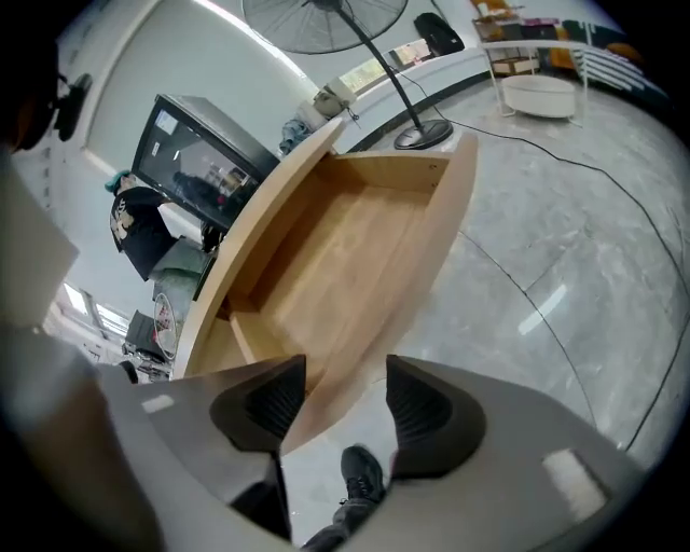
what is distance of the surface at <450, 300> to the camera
42.3 cm
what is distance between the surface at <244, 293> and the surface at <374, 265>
29.7 cm
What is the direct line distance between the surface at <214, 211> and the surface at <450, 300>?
103.1 cm
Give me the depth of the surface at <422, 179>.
19.3 cm
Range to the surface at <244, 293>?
33.4 cm
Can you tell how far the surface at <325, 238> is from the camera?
28.4 cm
